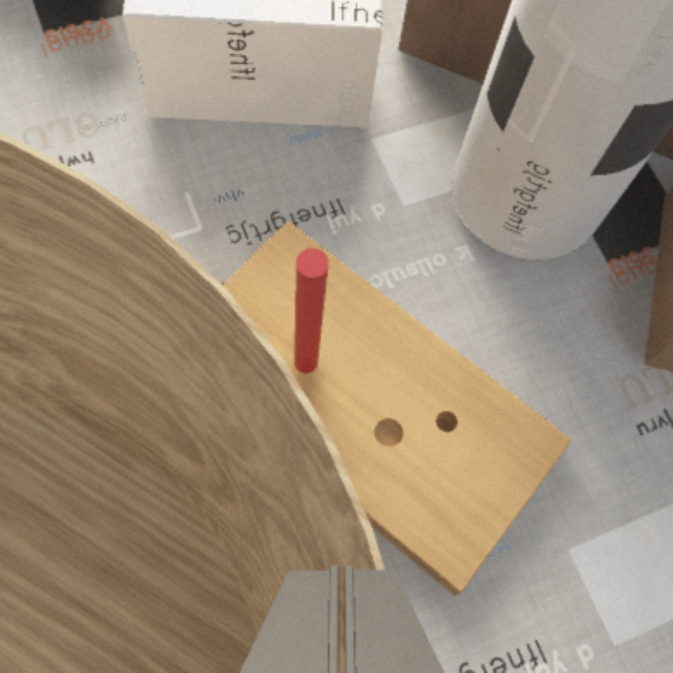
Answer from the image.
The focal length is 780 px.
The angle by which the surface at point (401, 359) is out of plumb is 90 deg.
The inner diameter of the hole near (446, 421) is 0.3 in.
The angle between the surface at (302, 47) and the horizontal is 90 deg.
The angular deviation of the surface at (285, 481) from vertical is 11 deg.
